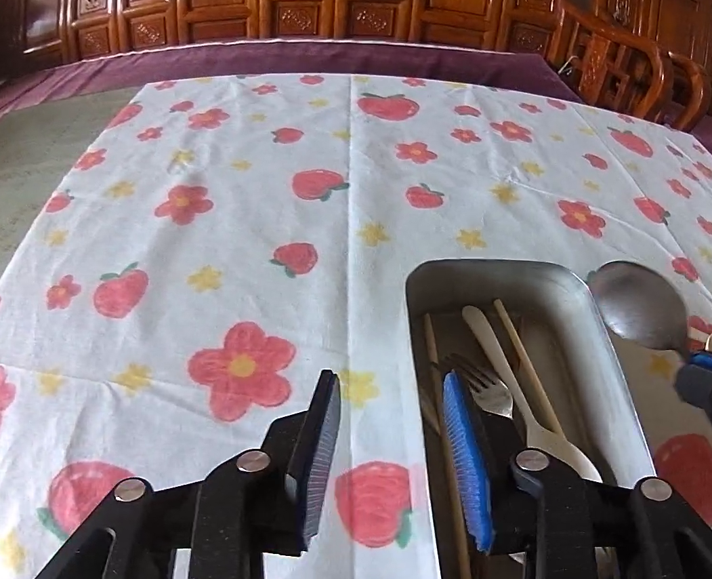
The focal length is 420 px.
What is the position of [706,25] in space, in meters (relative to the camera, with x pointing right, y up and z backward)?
(1.238, 0.958, -0.861)

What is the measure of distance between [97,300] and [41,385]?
0.081 meters

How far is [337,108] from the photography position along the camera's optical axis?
1.581 feet

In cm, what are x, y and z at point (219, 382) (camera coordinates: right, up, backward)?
(-8.5, -5.8, -24.5)

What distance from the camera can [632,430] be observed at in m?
0.178

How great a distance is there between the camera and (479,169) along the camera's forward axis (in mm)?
409

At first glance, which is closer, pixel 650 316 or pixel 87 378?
pixel 650 316

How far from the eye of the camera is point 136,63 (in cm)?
91.9

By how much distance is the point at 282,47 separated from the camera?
958 mm

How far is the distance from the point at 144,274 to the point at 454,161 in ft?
1.051

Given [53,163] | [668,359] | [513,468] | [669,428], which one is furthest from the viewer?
[53,163]

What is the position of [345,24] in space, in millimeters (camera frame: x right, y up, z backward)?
(-47, 758, -1026)

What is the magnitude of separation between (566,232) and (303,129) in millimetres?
301

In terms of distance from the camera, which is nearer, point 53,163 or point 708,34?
point 53,163

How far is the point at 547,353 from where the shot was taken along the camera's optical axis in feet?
0.873

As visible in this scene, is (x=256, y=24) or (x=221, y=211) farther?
(x=256, y=24)

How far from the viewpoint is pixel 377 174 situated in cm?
39.1

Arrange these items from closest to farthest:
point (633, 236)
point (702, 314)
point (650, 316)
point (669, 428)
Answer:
1. point (650, 316)
2. point (669, 428)
3. point (702, 314)
4. point (633, 236)

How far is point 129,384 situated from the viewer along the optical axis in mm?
238

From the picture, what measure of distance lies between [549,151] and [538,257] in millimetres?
206

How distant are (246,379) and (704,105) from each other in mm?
985

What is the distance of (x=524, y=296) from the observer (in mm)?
268

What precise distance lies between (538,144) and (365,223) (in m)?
0.276
